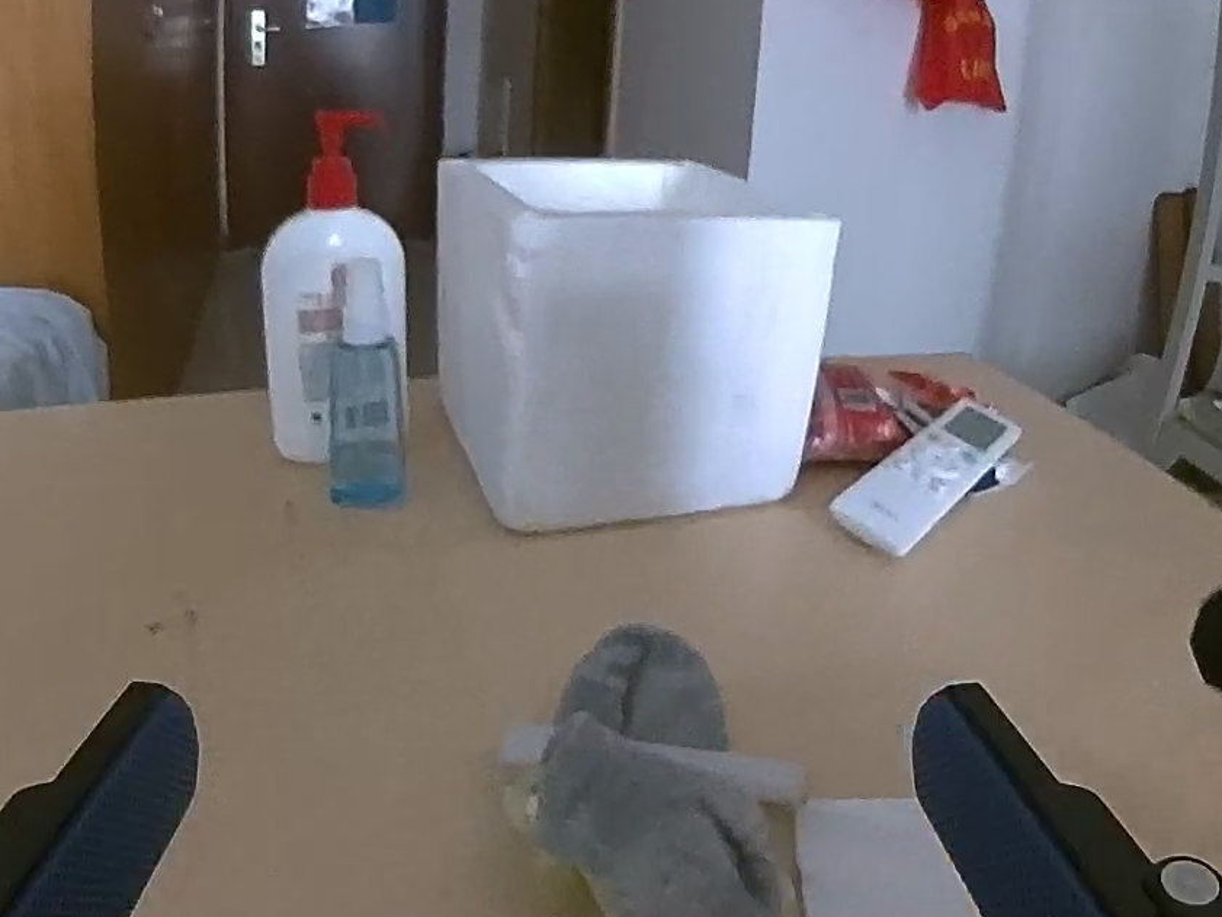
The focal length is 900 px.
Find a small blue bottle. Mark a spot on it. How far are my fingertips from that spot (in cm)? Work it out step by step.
Where the fingertips would meet: pixel (550, 667), depth ≈ 13.1 cm
Small blue bottle: pixel (365, 364), depth ≈ 44.5 cm
Forward = object depth − fingertip depth = 44.5 − 13.1 = 31.4 cm
Right of the fingertips ≈ -9.4 cm
Down from the fingertips ≈ -7.0 cm
Straight-line distance = √(forward² + right² + down²) = √(31.4² + (-9.4)² + (-7.0)²) = 33.5 cm
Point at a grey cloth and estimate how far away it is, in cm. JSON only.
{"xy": [672, 849], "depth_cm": 21.8}
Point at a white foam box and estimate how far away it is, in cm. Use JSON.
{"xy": [631, 318], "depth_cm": 41.2}
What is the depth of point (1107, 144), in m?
1.896
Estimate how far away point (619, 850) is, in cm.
22.1
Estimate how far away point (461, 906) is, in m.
0.248
